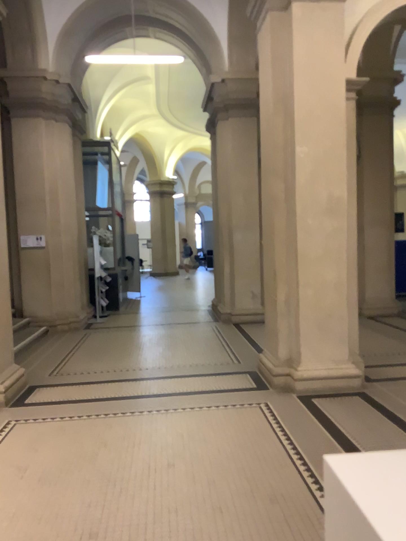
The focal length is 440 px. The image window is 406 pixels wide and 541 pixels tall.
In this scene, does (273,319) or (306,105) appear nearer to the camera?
(306,105)

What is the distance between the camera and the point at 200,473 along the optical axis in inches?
119

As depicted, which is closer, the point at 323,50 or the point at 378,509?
the point at 378,509

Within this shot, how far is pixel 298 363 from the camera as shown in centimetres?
459

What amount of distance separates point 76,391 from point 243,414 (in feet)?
5.92

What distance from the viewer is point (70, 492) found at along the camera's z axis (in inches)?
111

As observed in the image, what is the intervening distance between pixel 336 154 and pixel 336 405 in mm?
2476

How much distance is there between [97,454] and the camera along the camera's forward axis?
10.9 ft

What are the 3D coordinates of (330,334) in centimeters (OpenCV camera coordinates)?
(132, 72, 461)

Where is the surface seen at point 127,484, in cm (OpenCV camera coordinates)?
(-49, 144, 291)

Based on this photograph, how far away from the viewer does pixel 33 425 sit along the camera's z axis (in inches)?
154

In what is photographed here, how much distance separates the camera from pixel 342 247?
4.56 m

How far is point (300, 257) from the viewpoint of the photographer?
178 inches

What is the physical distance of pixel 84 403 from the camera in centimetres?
437

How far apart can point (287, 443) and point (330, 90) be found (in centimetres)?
336

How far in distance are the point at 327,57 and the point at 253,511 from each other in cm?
410

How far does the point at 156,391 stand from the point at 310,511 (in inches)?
93.0

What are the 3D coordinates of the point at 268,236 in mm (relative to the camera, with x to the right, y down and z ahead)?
(725, -304, 4848)

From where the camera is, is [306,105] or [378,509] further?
[306,105]

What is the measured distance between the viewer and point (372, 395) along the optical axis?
14.4 feet

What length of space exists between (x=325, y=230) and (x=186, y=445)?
2501 mm
